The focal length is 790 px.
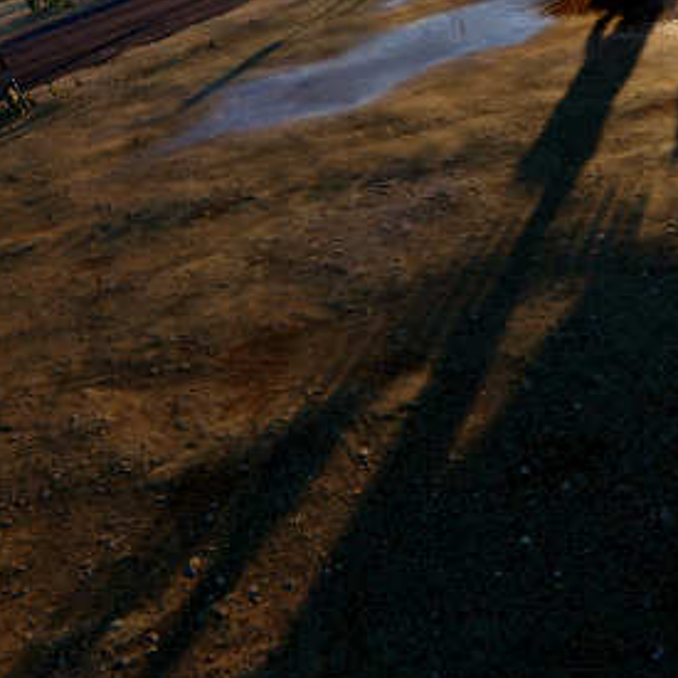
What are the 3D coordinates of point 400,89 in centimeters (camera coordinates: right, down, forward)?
(106, -407, 1292)

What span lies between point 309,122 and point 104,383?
628 centimetres

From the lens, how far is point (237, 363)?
7.65 m

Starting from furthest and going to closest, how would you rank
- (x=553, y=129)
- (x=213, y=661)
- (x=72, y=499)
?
(x=553, y=129) > (x=72, y=499) > (x=213, y=661)

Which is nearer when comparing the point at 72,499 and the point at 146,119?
the point at 72,499

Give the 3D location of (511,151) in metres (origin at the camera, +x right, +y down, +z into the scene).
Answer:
(2.17, -2.34, 9.59)

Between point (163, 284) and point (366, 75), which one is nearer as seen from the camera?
point (163, 284)

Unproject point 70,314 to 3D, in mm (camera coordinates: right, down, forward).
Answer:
(-2848, -280, 9549)

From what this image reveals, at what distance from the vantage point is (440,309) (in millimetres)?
7292

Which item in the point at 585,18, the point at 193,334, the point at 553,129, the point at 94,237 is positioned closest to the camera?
the point at 193,334

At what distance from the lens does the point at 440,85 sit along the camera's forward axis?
1261 cm

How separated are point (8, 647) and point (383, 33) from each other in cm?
1376

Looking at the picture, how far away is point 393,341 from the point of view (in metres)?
7.13

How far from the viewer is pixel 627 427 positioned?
528 centimetres

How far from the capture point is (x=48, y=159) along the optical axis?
14711 mm

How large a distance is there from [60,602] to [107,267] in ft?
17.3

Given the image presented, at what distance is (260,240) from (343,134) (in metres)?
3.09

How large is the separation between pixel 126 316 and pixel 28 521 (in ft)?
9.43

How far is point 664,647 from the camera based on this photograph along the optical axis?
12.9ft

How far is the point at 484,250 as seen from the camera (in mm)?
7858

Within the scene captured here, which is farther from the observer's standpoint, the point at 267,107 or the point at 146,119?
the point at 146,119

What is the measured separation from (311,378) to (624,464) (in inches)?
117

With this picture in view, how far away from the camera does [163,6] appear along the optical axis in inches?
974
